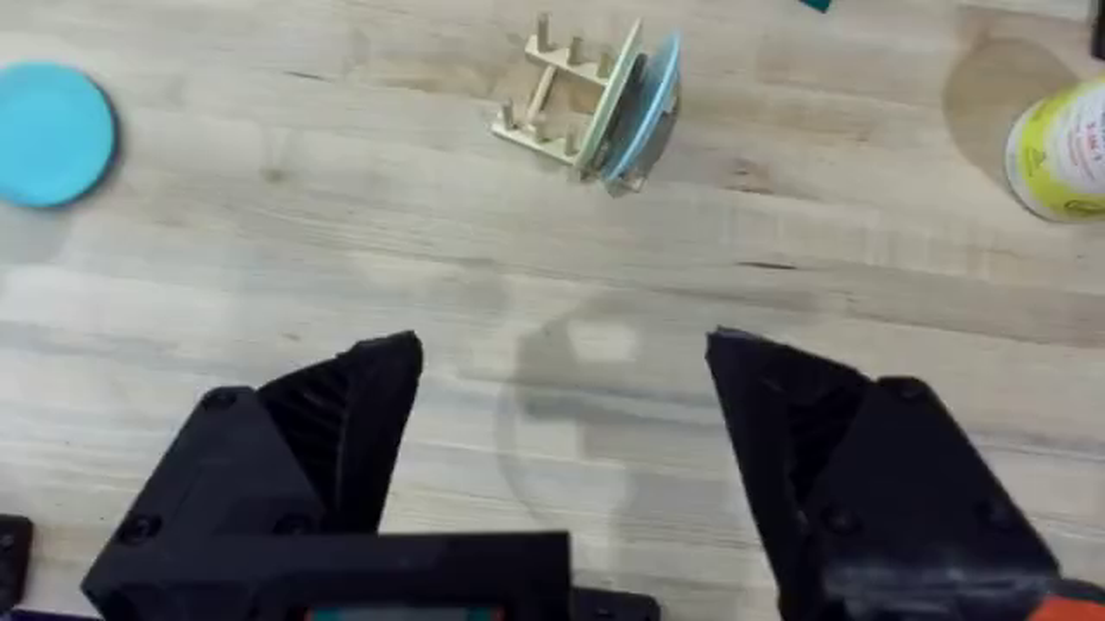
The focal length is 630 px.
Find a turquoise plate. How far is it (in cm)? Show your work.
Pixel: (52, 133)
Edges: (60, 64), (60, 206)
Size in pixels = 206 - 64 = 142 px
Physical size: about 11.3 cm
Depth = focal length * physical size / size in pixels = 630 * 11.3 / 142 = 50.1 cm
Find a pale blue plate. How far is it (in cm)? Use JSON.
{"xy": [655, 109], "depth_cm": 39.7}
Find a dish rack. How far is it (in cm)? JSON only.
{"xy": [563, 109], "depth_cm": 51.4}
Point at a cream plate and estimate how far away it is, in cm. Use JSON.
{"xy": [613, 100], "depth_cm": 40.4}
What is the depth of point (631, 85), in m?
0.429
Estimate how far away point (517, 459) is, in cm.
50.8
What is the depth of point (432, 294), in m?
0.509
